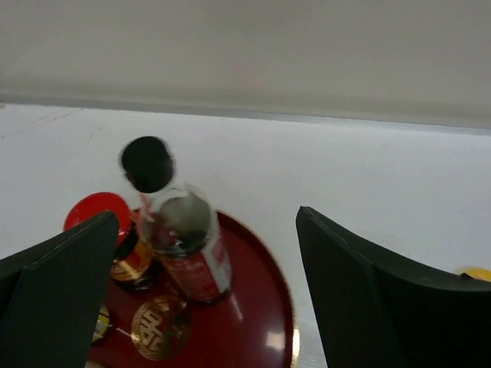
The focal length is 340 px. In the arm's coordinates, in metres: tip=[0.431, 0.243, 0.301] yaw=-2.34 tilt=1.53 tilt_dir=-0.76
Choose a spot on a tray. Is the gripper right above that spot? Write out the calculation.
Tray: at (244, 334)
Where the gripper would land: (248, 343)
Gap right in the picture ≈ -0.004 m
Gap up in the picture ≈ 0.009 m
Picture right, in the arm's axes = (cos(yaw), sin(yaw)) = (cos(-2.34), sin(-2.34)) = (-0.696, -0.718)
Picture up, in the arm's axes = (-sin(yaw), cos(yaw)) = (0.718, -0.696)
Move = gap right × picture right + gap up × picture up = -0.004 × (-0.696, -0.718) + 0.009 × (0.718, -0.696) = (0.009, -0.003) m
Target = tip + move = (0.431, 0.243) + (0.009, -0.003) = (0.440, 0.240) m
Distance to move = √(0.009² + (-0.003)²) = 0.009 m
Lined up (within 0.02 m)? 0.009 < 0.02, so yes
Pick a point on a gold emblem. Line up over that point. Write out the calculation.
Gold emblem: at (161, 322)
Where the gripper would land: (248, 343)
Gap right in the picture ≈ -0.099 m
Gap up in the picture ≈ 0.026 m
Picture right, in the arm's axes = (cos(yaw), sin(yaw)) = (cos(-2.34), sin(-2.34)) = (-0.696, -0.718)
Picture up, in the arm's axes = (-sin(yaw), cos(yaw)) = (0.718, -0.696)
Move = gap right × picture right + gap up × picture up = -0.099 × (-0.696, -0.718) + 0.026 × (0.718, -0.696) = (0.088, 0.053) m
Target = tip + move = (0.431, 0.243) + (0.088, 0.053) = (0.519, 0.296) m
Distance to move = √(0.088² + 0.053²) = 0.103 m
Lined up already (within 0.02 m)? 0.103 ≥ 0.02, so no
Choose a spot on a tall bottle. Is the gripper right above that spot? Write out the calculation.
Tall bottle: at (178, 226)
Where the gripper would land: (248, 343)
Gap right in the picture ≈ -0.037 m
Gap up in the picture ≈ 0.049 m
Picture right, in the arm's axes = (cos(yaw), sin(yaw)) = (cos(-2.34), sin(-2.34)) = (-0.696, -0.718)
Picture up, in the arm's axes = (-sin(yaw), cos(yaw)) = (0.718, -0.696)
Move = gap right × picture right + gap up × picture up = -0.037 × (-0.696, -0.718) + 0.049 × (0.718, -0.696) = (0.061, -0.008) m
Target = tip + move = (0.431, 0.243) + (0.061, -0.008) = (0.492, 0.235) m
Distance to move = √(0.061² + (-0.008)²) = 0.062 m
Lined up (within 0.02 m)? 0.062 ≥ 0.02, so no
